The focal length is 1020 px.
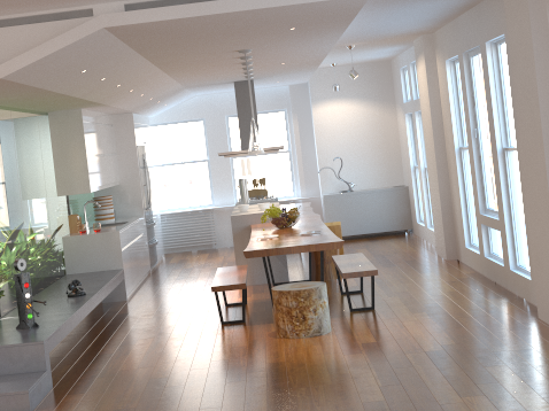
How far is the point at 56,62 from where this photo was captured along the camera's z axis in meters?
7.21

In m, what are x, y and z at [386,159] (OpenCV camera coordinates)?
(1.75, -0.74, 16.22)

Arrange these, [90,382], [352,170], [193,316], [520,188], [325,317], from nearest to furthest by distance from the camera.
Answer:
[90,382], [325,317], [520,188], [193,316], [352,170]

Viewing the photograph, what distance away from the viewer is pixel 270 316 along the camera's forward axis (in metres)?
9.69

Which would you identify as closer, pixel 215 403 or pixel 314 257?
pixel 215 403

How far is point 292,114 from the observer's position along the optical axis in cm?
1662

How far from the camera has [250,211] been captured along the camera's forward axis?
12.3 metres

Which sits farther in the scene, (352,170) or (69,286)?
(352,170)

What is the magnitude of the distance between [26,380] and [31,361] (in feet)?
0.94

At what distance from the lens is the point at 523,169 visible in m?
8.26

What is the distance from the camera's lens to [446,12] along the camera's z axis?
10.0 metres

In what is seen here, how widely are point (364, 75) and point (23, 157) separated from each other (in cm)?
731

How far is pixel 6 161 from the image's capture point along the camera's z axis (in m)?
9.50

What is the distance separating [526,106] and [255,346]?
9.33 ft

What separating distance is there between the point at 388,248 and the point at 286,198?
305 cm

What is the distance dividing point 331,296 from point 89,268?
117 inches

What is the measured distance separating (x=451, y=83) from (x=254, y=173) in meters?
5.76

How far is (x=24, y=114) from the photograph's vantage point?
10450mm

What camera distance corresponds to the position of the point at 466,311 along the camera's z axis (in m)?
8.94

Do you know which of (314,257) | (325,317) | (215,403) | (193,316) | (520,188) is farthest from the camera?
(314,257)

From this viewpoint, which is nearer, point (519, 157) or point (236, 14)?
point (236, 14)

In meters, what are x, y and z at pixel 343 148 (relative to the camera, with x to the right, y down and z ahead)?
(1.09, -0.90, 16.20)

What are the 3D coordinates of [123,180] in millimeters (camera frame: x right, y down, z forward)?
(-2113, -344, 14136)
